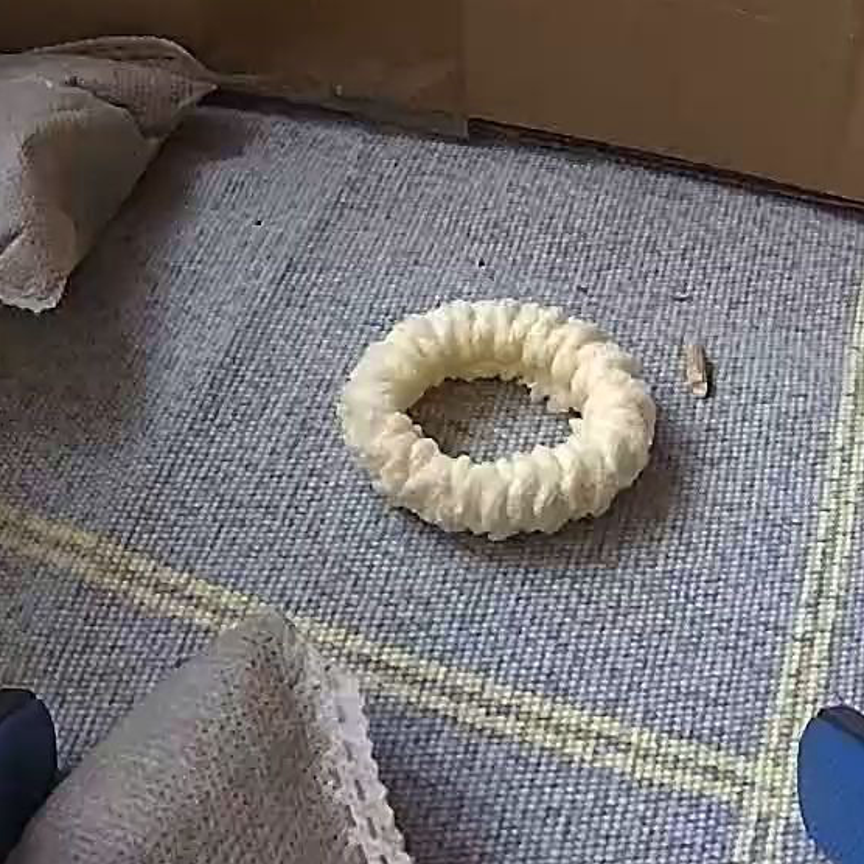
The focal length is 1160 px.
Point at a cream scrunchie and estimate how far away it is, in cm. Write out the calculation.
Pixel: (567, 367)
Edges: (341, 419), (654, 419)
Size in pixels = 654 - 341 = 313 px
Physical size ≈ 4.7 cm
Distance from the camera = focal length * physical size / size in pixels = 1160 * 4.7 / 313 = 17.4 cm
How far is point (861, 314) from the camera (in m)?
0.199
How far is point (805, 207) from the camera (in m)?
0.211
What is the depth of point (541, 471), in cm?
16.5
